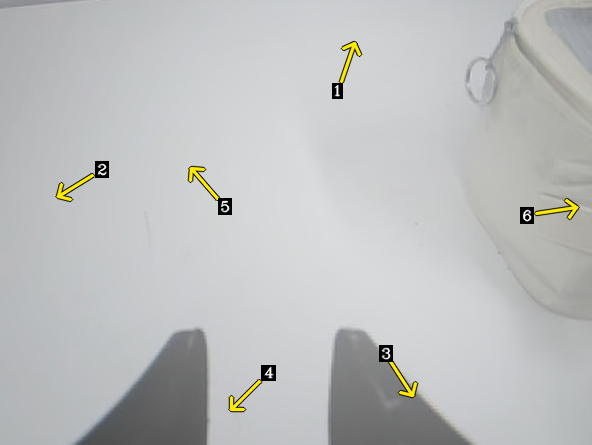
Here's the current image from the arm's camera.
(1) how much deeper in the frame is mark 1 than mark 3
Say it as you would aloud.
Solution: Fifty-two centimetres
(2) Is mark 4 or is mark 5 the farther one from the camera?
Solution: Mark 5
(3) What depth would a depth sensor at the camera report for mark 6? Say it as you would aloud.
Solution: Thirty-five centimetres
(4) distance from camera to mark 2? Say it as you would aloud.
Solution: Forty-nine centimetres
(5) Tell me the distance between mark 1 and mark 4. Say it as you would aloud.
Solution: Thirty-seven centimetres
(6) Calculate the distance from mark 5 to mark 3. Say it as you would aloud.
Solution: Forty-three centimetres
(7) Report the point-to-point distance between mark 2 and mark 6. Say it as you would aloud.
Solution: Thirty-five centimetres
